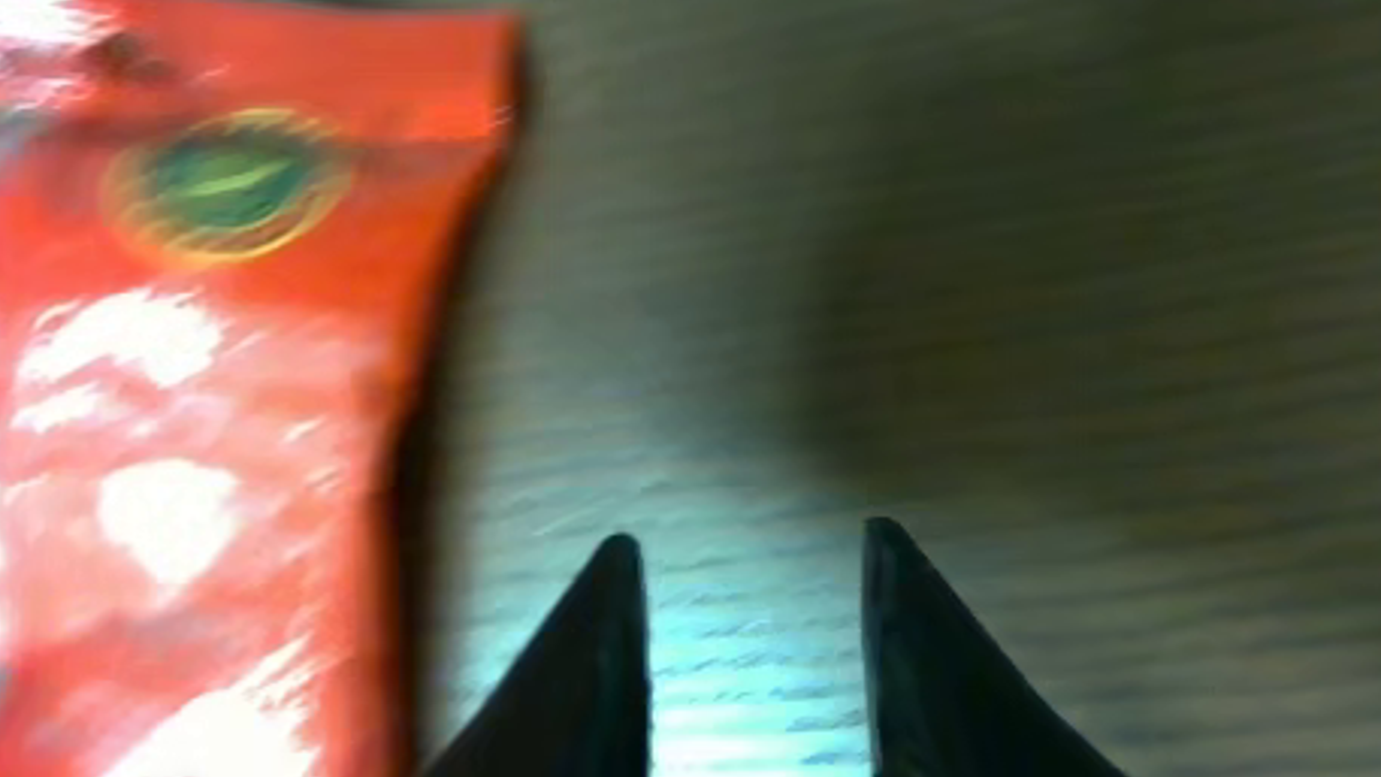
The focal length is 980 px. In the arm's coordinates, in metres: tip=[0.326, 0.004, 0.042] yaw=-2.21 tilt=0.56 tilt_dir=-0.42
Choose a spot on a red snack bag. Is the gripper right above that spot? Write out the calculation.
Red snack bag: at (216, 149)
Going straight down, the gripper lands at: (775, 527)
Offset right in the picture ≈ -0.086 m
Offset up in the picture ≈ 0.057 m
Picture right, in the arm's axes = (cos(yaw), sin(yaw)) = (cos(-2.21), sin(-2.21)) = (-0.597, -0.803)
Picture up, in the arm's axes = (-sin(yaw), cos(yaw)) = (0.803, -0.597)
Move = offset right * picture right + offset up * picture up = -0.086 * (-0.597, -0.803) + 0.057 * (0.803, -0.597) = (0.097, 0.035) m
New position = tip + move = (0.326, 0.004) + (0.097, 0.035) = (0.423, 0.039) m
Length of the move = sqrt(0.097^2 + 0.035^2) = 0.103 m
Lined up (within 0.02 m)? 0.103 >= 0.02, so no
